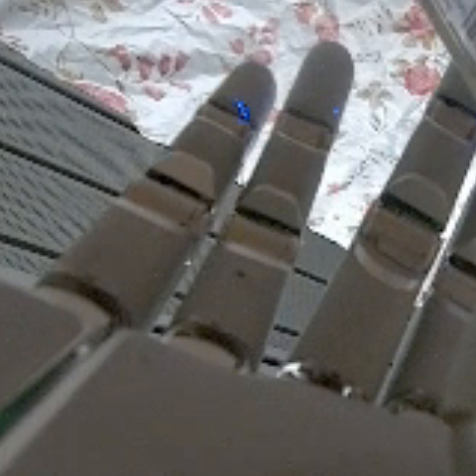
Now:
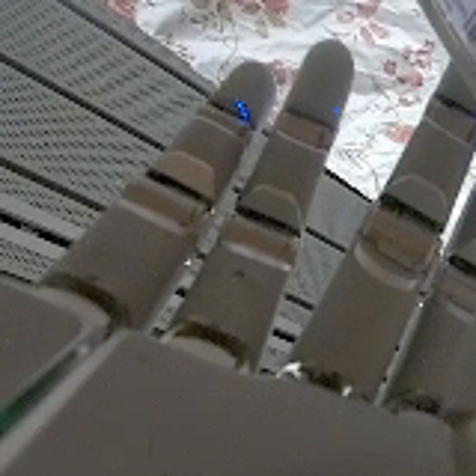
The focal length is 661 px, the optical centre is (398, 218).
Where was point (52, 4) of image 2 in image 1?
out of view
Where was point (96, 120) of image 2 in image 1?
out of view
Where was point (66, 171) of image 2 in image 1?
out of view
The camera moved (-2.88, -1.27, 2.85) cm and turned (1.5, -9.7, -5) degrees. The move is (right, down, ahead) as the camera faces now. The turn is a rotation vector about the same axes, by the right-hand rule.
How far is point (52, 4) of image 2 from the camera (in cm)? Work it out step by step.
In image 1: out of view, so can't triangulate
Estimated depth ≈ 147.0 cm
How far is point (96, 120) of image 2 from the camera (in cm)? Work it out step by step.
In image 1: out of view, so can't triangulate
Estimated depth ≈ 147.3 cm
